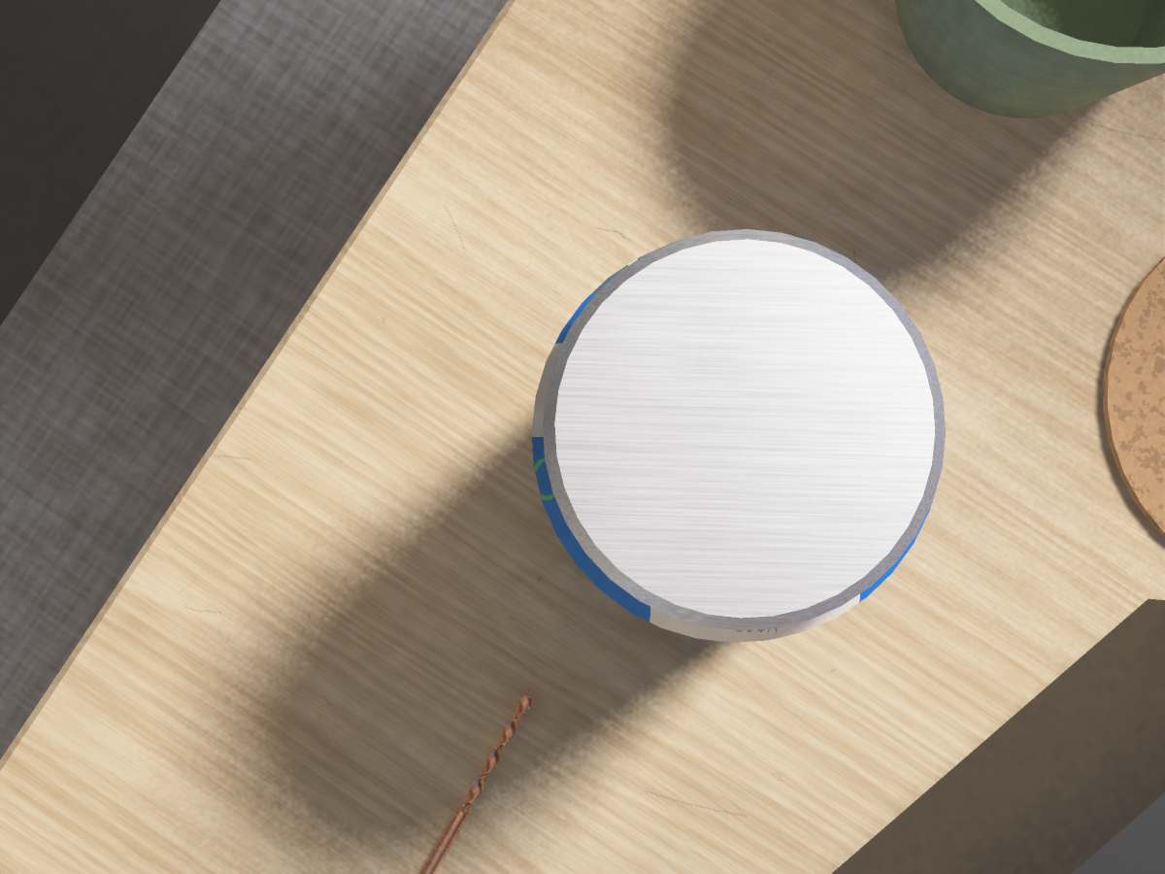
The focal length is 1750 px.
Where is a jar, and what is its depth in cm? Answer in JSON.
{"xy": [739, 435], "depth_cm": 27.2}
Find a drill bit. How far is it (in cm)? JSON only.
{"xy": [475, 790], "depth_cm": 40.2}
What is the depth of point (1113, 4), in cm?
40.9
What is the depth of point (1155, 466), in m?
0.40
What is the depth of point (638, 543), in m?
0.27
